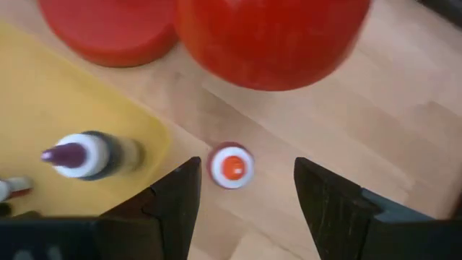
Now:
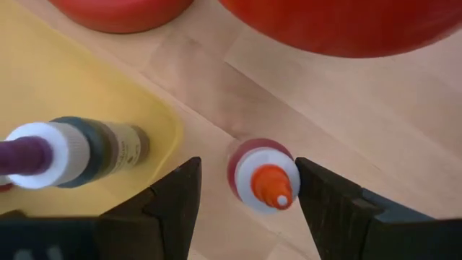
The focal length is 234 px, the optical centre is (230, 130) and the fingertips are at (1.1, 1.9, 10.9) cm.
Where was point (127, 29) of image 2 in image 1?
[125, 64]
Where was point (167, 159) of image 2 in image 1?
[160, 163]
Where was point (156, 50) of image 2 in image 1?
[149, 80]
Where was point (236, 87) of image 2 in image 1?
[212, 107]
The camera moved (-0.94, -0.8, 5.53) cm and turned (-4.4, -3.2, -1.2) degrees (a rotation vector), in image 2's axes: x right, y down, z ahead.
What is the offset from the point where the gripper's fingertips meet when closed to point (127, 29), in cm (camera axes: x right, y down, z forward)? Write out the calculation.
Match in image 1: (125, 64)
Lens distortion: small
Corrected for the turn = (125, 64) rotated by (4.4, 3.2, 1.2) degrees = (140, 44)
Parallax in y = 44 - 29 = 15 px
Pixels from centre = 44 - 130 = -86 px
Depth = (focal length · move down - pixels from centre · move ahead) / parallax = (234 · (-0.8) - (-86) · 5.53) / 15 = (-187.2 - (-475.58)) / 15 = 288.38 / 15 = 19.2 cm
Right of the camera = (x - centre x) · depth / focal length = (127 - 230) · 19.2 / 234 = -8.5 cm
Down from the camera = (y - centre y) · depth / focal length = (29 - 130) · 19.2 / 234 = -8.3 cm
From the fingertips = (right, down, depth) - fingertips = (-8.5, -8.3, 19.2) - (1.1, 1.9, 10.9) = (-9.6, -10.2, 8.3) cm
Between the fingers? no
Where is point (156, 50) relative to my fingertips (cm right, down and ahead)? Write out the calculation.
Match in image 1: (149, 80)
Lens distortion: small
Corrected for the turn = (149, 80) rotated by (4.4, 3.2, 1.2) degrees = (163, 60)
Parallax in y = 60 - 50 = 10 px
Pixels from centre = 60 - 130 = -70 px
Depth = (focal length · move down - pixels from centre · move ahead) / parallax = (234 · (-0.8) - (-70) · 5.53) / 10 = (-187.2 - (-387.1)) / 10 = 199.9 / 10 = 20.0 cm
Right of the camera = (x - centre x) · depth / focal length = (156 - 230) · 20.0 / 234 = -6.3 cm
Down from the camera = (y - centre y) · depth / focal length = (50 - 130) · 20.0 / 234 = -6.8 cm
From the fingertips = (right, down, depth) - fingertips = (-6.3, -6.8, 20.0) - (1.1, 1.9, 10.9) = (-7.4, -8.7, 9.1) cm
Between the fingers? no
